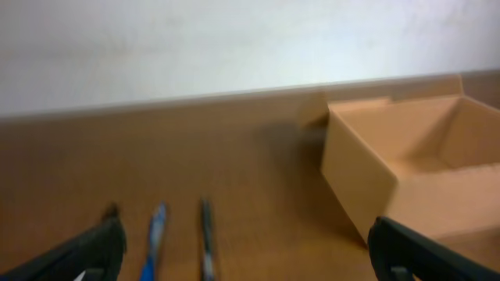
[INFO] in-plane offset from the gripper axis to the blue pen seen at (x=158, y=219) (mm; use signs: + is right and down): (-108, 144)
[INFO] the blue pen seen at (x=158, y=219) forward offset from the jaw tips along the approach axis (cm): 15.7
